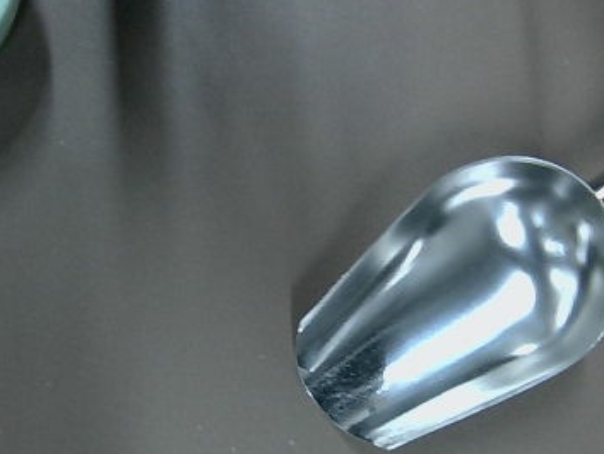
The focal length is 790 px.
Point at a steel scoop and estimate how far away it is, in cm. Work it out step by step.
Pixel: (491, 286)
Edge pixels: (509, 156), (600, 337)
Size in pixels = √((600 − 509)² + (337 − 156)²) = 203 px
True size ≈ 8.5 cm
Distance from the camera = focal length × true size ÷ size in pixels = 790 × 8.5 ÷ 203 = 33.1 cm
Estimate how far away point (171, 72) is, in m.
0.365
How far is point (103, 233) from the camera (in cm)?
36.2
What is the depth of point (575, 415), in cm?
37.2
